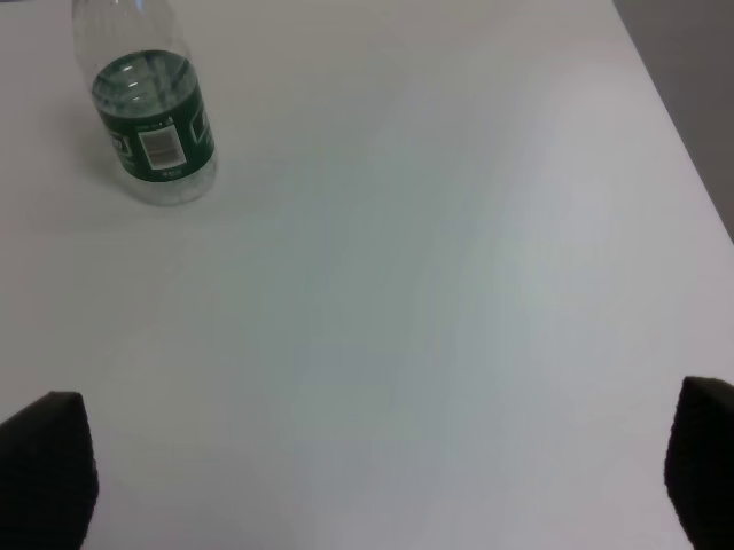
Prompt: how much further does the gripper need to advance to be level with the bottle at (133,57)
Response: 0.293 m

Prompt: Should the hand be moved left or right to match up with the bottle at (133,57)?
Response: Left

